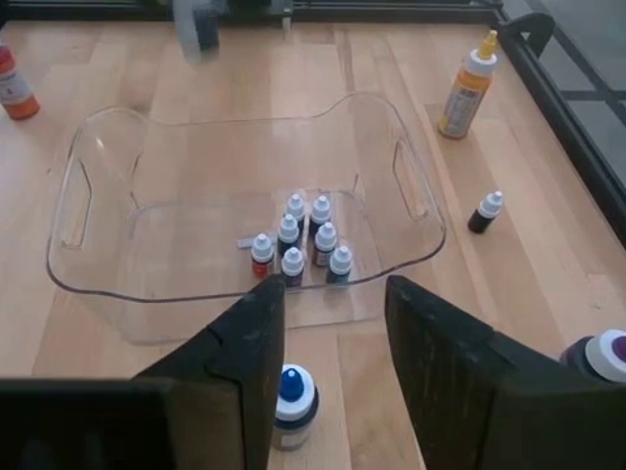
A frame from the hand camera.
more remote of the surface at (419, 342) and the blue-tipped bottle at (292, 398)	blue-tipped bottle at (292, 398)
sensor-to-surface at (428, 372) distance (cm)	7.9
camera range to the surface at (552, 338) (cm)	36.3
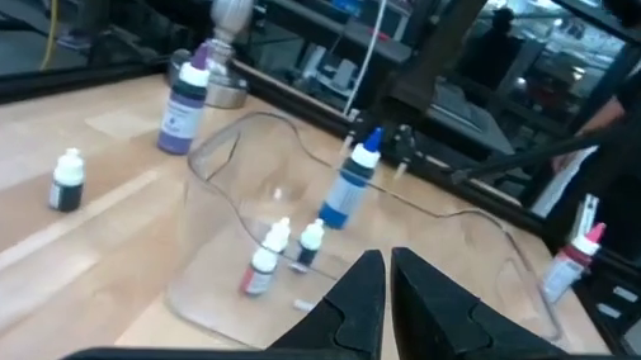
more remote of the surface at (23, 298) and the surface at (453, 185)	surface at (453, 185)
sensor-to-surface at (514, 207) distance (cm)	77.7
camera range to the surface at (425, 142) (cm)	95.5
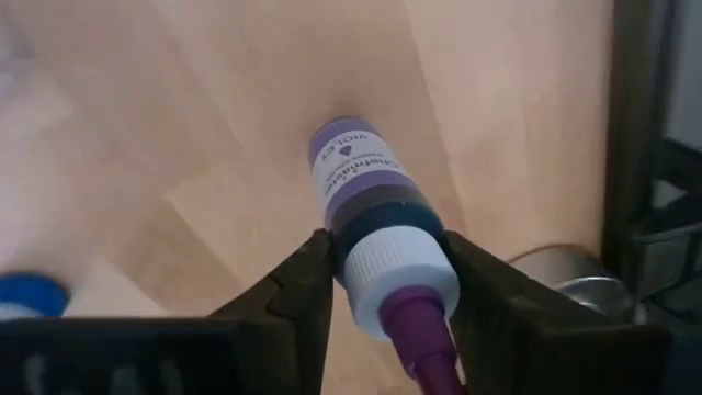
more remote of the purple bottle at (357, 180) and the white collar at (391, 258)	purple bottle
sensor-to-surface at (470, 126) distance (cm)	19.7
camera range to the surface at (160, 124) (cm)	15.7
